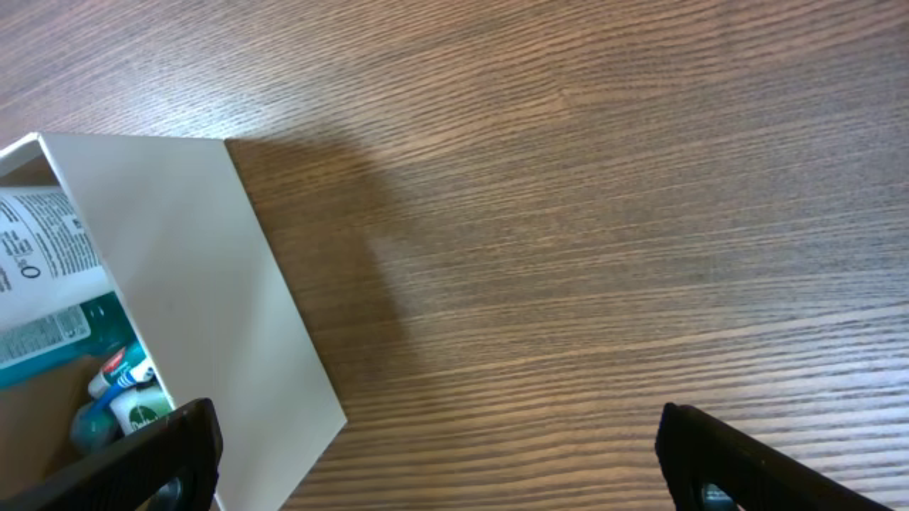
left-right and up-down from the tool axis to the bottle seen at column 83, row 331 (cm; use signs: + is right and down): -20.7, 7.4
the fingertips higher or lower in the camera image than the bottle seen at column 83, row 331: lower
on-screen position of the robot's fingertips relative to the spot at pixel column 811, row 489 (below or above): above
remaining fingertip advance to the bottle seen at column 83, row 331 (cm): 14.1
